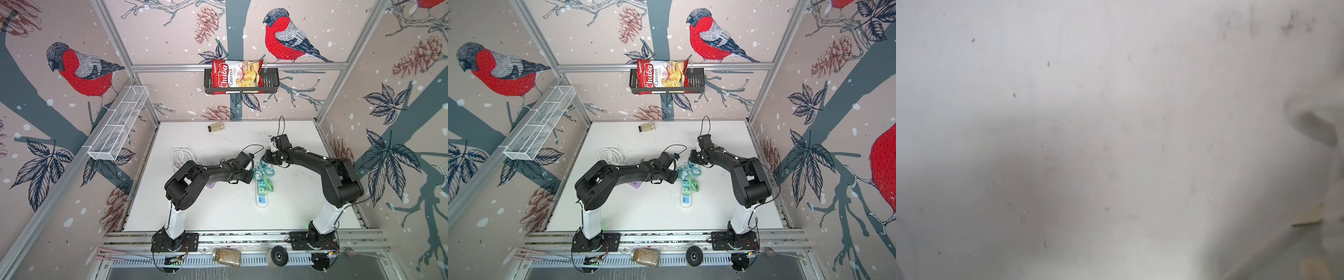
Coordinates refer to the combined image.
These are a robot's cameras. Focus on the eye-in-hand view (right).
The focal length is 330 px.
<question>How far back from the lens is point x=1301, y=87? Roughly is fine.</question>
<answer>11cm</answer>
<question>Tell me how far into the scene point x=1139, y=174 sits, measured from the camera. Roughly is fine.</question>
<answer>15cm</answer>
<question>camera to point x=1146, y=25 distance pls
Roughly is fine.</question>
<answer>15cm</answer>
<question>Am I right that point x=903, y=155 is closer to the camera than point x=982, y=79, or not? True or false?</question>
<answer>False</answer>
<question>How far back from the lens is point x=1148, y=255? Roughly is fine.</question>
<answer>14cm</answer>
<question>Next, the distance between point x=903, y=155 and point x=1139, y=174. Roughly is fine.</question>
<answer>20cm</answer>
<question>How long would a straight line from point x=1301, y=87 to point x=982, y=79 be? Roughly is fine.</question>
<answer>18cm</answer>
